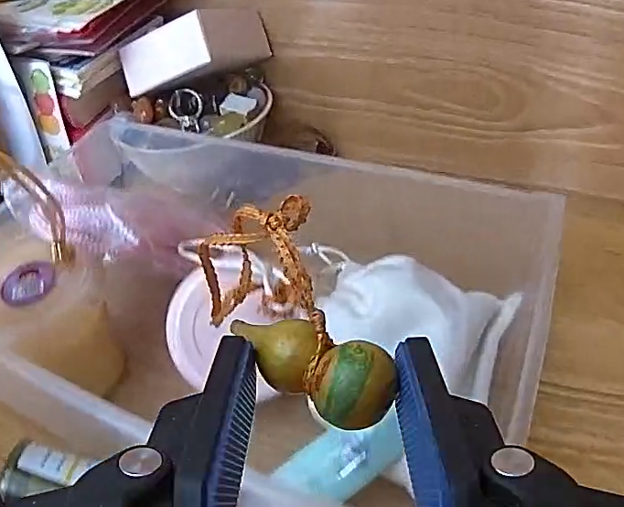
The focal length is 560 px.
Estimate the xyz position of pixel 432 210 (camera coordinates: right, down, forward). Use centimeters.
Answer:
(5.5, -1.9, 25.4)

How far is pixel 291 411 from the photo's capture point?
248mm

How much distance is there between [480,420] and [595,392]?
185 mm

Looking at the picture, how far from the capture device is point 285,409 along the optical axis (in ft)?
0.818

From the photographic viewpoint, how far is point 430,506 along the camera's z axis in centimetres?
7.9

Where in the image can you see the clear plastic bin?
[531,268]

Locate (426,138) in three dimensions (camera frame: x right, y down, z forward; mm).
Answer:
(77, -76, 368)

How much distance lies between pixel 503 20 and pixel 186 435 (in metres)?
0.300

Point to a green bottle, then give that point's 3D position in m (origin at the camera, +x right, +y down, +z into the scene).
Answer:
(46, 469), at (-0.094, 0.078, 0.176)

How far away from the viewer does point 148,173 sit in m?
0.344

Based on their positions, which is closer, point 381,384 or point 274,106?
point 381,384

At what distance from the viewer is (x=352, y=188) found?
26.3cm

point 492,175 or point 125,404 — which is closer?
point 125,404

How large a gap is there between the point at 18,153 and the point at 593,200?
39.7cm

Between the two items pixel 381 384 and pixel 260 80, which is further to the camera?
pixel 260 80

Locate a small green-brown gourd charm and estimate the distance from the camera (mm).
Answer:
[329,364], 112 mm

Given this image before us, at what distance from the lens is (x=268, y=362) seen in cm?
11.7

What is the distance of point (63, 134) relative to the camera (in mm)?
341

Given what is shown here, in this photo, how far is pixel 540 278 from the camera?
0.637 feet

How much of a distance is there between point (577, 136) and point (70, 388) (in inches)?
12.34
